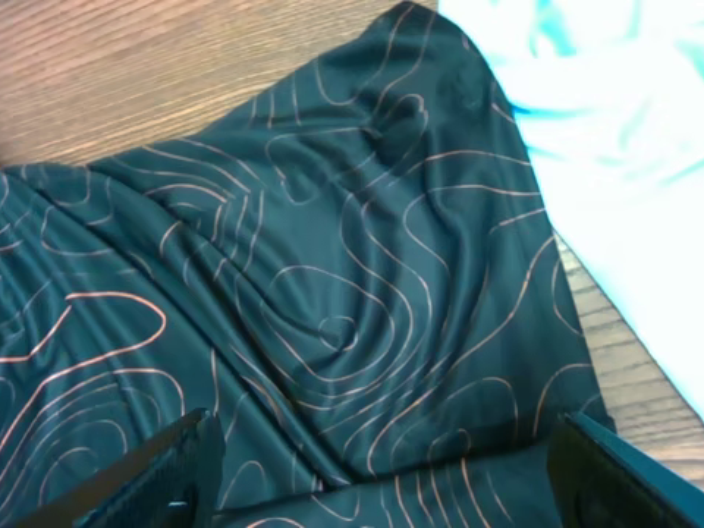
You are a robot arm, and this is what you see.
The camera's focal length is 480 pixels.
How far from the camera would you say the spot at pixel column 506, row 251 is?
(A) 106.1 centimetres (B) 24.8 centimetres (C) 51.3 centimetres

B

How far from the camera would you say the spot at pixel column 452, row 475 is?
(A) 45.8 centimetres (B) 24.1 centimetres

B

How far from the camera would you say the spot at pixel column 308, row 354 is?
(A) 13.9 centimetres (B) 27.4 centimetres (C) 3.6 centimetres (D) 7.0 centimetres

B

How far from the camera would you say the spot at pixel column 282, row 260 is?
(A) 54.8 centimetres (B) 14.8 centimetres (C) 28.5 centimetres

C

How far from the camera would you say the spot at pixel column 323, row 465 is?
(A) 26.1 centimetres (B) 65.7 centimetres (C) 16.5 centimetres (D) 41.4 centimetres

A

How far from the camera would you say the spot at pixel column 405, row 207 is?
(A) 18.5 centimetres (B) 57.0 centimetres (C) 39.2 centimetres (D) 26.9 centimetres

D

